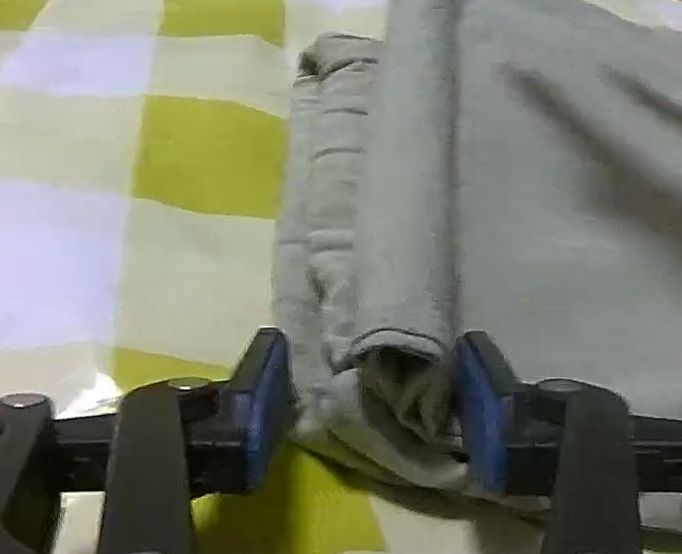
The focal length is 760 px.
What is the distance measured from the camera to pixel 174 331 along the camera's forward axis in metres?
0.176

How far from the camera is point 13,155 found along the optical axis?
0.212 m

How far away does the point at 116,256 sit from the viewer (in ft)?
0.622

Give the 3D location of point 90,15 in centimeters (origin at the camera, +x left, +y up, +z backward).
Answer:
(11.0, 11.1, -30.3)

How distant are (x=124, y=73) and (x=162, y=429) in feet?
0.671

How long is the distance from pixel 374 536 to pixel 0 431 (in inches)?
3.13

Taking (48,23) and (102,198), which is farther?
(48,23)

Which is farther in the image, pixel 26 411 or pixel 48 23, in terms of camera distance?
pixel 48 23

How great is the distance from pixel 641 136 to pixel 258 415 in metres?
0.167

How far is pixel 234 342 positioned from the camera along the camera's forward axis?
17.8 centimetres

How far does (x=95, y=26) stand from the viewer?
0.294 meters

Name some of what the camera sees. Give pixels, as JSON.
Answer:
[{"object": "pale grey-green cotton pants", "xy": [615, 179]}]

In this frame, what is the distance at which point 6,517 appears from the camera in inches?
2.82

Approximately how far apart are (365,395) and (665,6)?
1.257 ft

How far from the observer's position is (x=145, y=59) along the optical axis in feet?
0.904

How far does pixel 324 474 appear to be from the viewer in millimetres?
152

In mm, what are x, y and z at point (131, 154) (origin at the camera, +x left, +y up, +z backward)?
(65, 37, -225)
